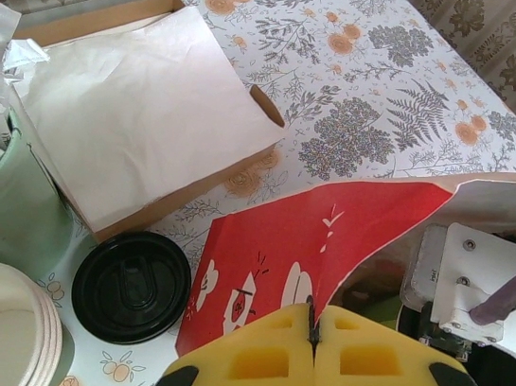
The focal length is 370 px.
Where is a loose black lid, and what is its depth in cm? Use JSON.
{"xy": [131, 286], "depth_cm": 31.0}
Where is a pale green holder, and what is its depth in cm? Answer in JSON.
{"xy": [28, 207], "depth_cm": 23.8}
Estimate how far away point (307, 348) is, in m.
0.069
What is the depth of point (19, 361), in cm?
16.4
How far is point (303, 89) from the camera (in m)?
0.496
